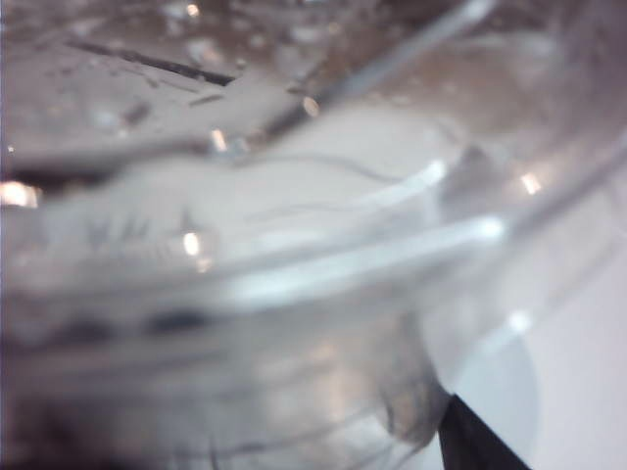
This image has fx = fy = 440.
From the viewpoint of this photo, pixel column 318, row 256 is 196 mm away.
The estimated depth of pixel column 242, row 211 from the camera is 218 mm.
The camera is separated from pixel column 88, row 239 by 209 mm.
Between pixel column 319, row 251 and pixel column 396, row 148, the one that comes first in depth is pixel column 319, row 251.
